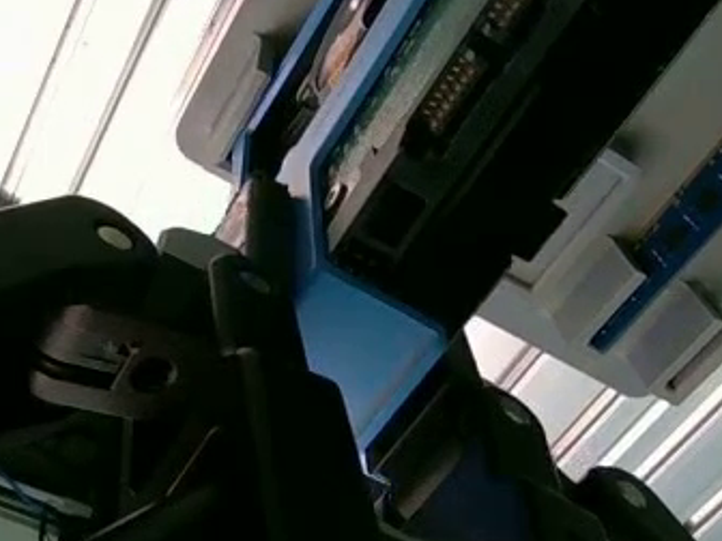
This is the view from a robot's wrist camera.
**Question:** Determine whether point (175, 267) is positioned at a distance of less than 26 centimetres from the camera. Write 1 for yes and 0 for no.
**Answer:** 1

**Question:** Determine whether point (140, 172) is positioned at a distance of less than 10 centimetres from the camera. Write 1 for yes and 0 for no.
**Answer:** 0

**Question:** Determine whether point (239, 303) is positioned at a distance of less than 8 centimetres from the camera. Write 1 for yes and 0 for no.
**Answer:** 0

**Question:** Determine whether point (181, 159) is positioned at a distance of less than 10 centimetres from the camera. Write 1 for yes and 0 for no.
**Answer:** 0

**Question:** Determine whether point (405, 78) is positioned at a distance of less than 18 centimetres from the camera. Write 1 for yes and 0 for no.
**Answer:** 1

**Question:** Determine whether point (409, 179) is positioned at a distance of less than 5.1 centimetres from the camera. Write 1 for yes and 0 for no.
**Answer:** 0

